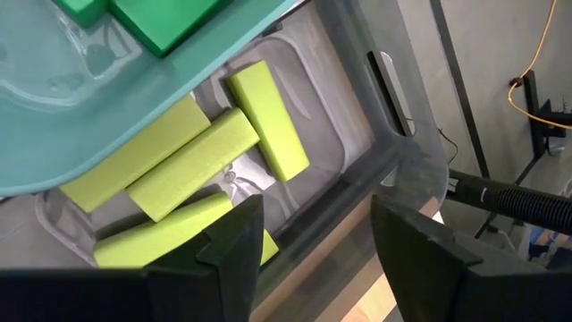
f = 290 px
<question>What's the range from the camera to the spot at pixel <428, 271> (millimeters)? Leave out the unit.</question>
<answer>69</answer>
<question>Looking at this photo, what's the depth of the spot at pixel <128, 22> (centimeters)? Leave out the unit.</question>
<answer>14.3</answer>
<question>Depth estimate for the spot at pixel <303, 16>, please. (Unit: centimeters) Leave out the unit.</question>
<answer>19.9</answer>
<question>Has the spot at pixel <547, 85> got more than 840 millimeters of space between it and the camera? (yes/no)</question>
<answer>yes</answer>
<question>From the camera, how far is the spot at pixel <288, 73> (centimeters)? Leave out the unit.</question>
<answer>20.3</answer>
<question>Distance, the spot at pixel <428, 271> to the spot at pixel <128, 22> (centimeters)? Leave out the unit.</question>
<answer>16.4</answer>
